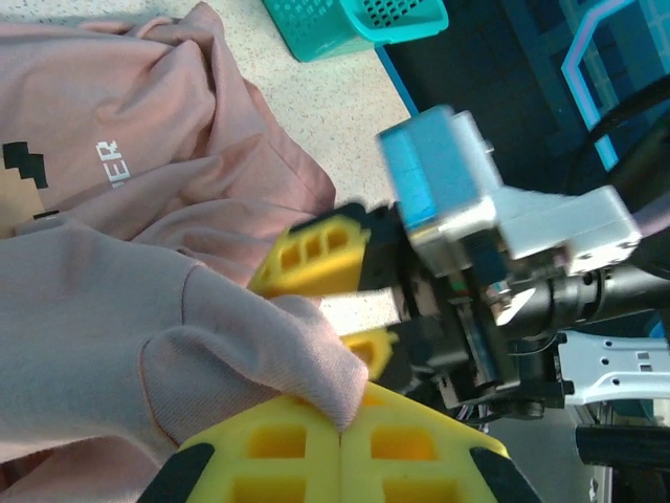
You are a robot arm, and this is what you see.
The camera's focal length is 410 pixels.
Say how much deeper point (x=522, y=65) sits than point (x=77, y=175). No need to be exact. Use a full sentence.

Compared with point (x=77, y=175), point (x=522, y=65) is farther from the lens by 309 mm.

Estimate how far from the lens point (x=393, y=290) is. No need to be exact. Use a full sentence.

As far as I can tell, point (x=393, y=290) is 221 mm from the camera.

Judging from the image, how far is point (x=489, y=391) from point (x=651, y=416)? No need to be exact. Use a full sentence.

Between point (x=489, y=391) and point (x=651, y=416), the distance is 998 mm.

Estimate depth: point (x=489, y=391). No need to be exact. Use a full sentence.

The camera sees point (x=489, y=391) at a depth of 155 mm.

